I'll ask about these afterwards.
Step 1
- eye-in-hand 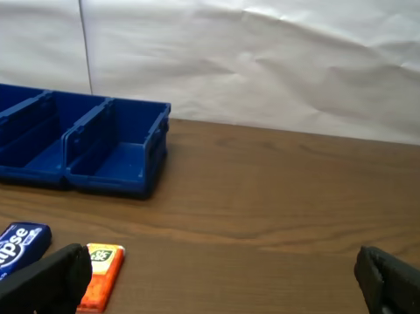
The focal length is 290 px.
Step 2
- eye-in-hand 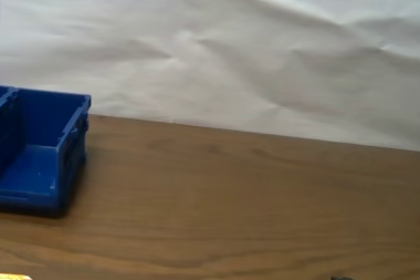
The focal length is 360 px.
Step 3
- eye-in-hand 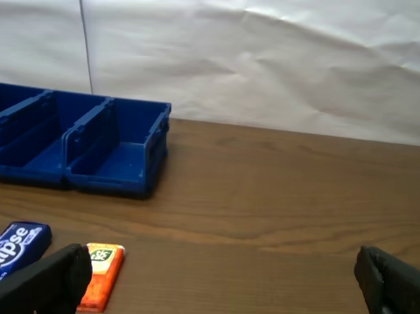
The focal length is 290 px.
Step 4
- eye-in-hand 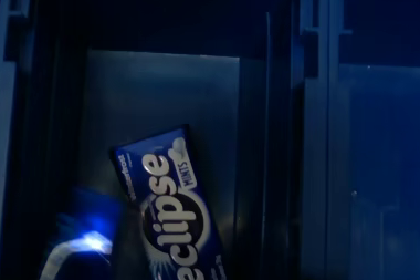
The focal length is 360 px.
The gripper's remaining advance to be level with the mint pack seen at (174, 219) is 0.064 m.
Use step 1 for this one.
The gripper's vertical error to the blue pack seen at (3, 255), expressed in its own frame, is 0.119 m down.
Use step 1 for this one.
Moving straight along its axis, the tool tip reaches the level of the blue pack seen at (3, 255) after 0.103 m.
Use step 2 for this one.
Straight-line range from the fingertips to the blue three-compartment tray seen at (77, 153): 0.332 m.
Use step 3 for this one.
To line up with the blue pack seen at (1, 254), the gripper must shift left.
